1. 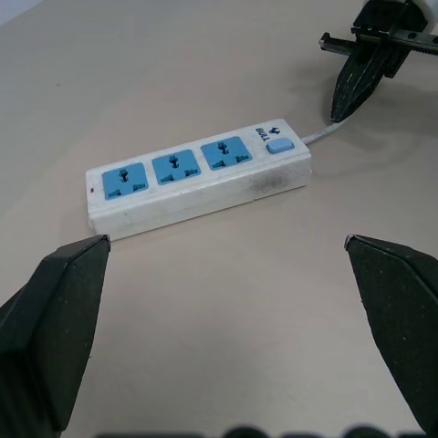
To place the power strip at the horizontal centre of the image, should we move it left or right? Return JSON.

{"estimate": "right"}

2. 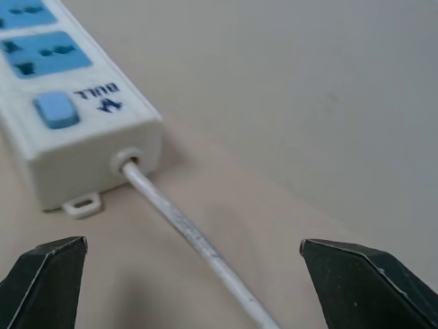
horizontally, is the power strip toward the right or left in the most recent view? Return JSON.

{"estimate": "left"}

